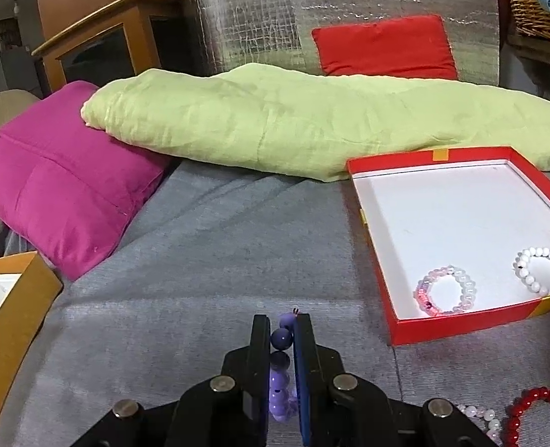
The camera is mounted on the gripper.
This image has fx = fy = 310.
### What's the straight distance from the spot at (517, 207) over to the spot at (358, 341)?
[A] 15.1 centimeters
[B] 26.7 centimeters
[B]

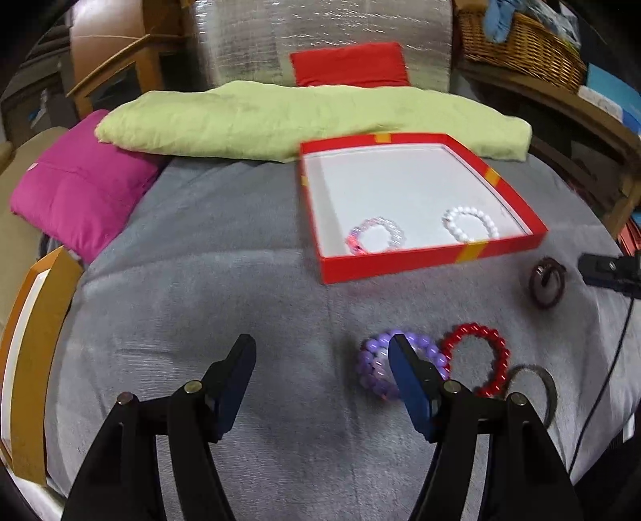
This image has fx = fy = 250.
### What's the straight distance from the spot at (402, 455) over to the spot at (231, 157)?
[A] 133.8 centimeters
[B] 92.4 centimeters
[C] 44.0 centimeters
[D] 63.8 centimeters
[C]

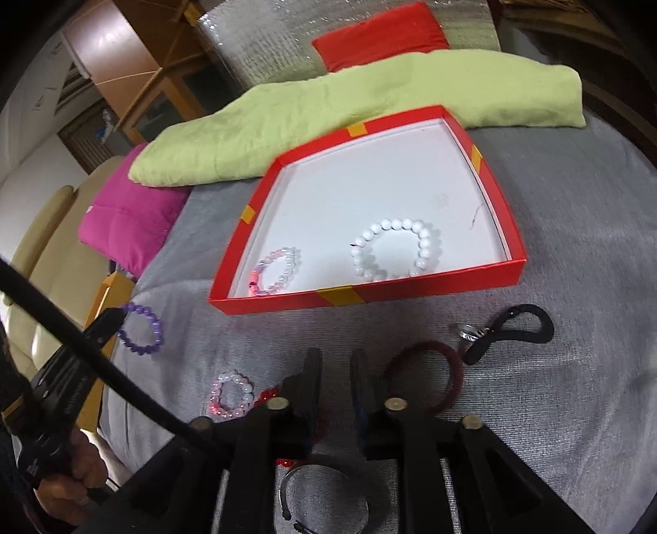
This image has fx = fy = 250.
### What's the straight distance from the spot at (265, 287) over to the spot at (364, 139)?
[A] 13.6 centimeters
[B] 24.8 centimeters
[B]

